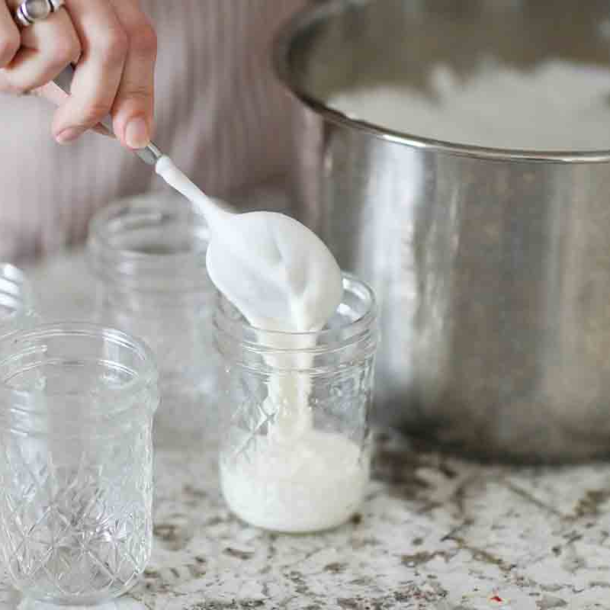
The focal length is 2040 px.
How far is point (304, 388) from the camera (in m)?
0.86
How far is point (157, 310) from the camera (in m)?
0.95
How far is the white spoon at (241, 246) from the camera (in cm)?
83.3
